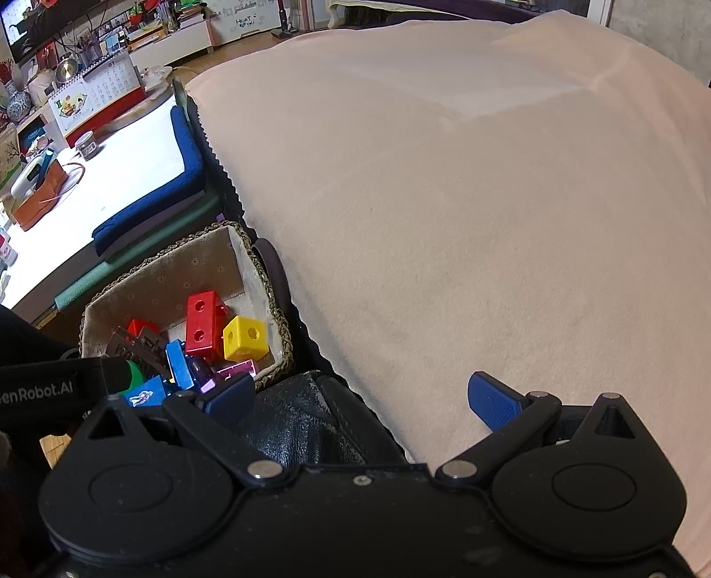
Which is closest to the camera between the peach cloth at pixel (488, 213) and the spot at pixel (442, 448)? spot at pixel (442, 448)
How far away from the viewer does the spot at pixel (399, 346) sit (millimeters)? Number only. 207
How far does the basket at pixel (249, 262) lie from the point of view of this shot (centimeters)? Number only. 30.5
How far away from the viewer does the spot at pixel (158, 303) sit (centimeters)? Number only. 33.8
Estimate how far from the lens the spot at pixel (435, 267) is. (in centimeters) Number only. 21.7
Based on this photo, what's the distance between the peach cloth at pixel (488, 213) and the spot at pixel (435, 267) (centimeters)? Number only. 6.2
